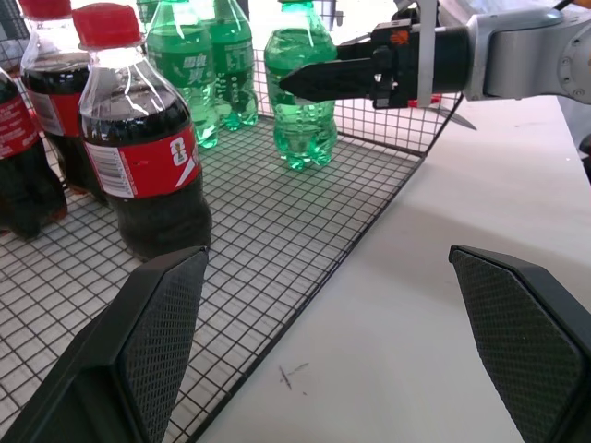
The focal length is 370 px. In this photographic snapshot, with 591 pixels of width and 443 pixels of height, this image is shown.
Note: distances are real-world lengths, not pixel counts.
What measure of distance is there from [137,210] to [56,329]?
0.084m

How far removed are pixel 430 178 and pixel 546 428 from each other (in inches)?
12.05

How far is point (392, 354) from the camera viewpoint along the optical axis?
0.199 meters

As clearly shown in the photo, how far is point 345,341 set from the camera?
0.206 m

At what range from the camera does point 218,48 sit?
0.365 meters

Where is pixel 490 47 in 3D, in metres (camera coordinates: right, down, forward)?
(0.132, -0.118, 0.240)

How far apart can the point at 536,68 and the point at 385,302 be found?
0.183m

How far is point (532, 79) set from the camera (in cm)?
23.9

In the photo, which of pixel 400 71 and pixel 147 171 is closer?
pixel 147 171

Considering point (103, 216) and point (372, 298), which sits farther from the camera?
point (103, 216)

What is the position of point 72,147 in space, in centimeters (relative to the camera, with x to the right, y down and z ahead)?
(-16.3, -5.6, 26.6)

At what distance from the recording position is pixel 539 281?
0.072 metres

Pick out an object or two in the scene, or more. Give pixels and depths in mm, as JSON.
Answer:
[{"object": "bottle", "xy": [300, 102], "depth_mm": 302}]

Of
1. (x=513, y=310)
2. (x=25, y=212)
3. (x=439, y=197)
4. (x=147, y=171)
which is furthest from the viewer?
(x=439, y=197)

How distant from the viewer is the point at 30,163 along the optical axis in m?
0.248

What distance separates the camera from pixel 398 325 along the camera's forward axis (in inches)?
8.43

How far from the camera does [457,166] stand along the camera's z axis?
0.365 meters

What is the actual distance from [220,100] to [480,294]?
1.208ft
